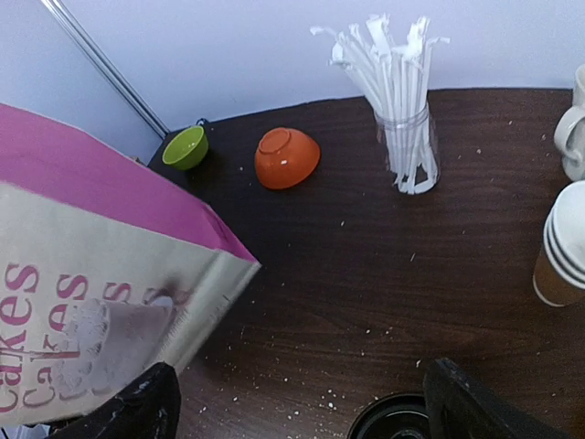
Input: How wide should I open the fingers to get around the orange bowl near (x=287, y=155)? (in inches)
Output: That'd be about 4.1 in.
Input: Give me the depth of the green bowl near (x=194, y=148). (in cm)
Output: Roughly 60.3 cm from the viewpoint.
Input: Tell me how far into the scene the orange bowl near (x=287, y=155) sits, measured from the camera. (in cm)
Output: The depth is 47.6 cm.
